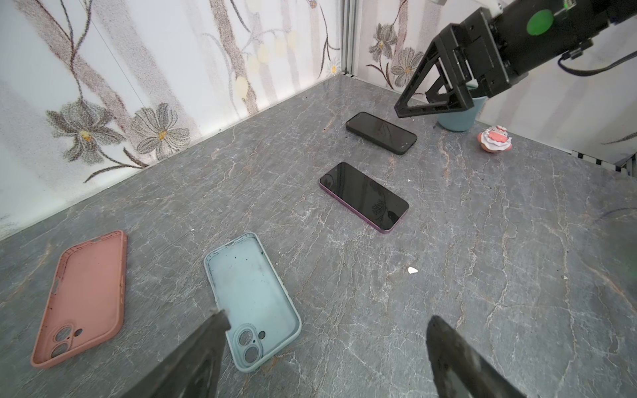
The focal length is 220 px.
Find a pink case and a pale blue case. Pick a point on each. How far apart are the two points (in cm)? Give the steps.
Pink case: pixel (83, 318), depth ≈ 25.8 cm
Pale blue case: pixel (248, 289), depth ≈ 27.8 cm
Gap in the image plane ≈ 18.7 cm
Depth gap = 27.8 - 25.8 = 2.0 cm
Distance = sqrt(gap in the image plane^2 + depth gap^2) = sqrt(18.7^2 + 2.0^2) = 18.8 cm
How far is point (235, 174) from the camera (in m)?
0.416
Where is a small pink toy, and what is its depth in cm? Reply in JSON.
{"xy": [494, 138], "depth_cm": 42.2}
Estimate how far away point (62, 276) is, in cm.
29.0
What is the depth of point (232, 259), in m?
0.304
